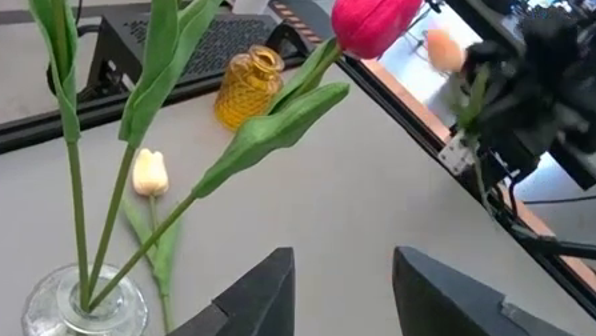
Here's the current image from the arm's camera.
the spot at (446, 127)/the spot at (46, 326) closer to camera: spot at (46, 326)
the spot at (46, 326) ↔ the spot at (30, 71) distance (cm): 157
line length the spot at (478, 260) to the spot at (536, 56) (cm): 33
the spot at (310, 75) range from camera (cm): 22
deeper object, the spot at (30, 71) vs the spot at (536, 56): spot at (30, 71)
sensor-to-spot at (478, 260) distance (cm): 65
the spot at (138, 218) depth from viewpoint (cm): 41
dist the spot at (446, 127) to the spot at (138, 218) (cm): 68
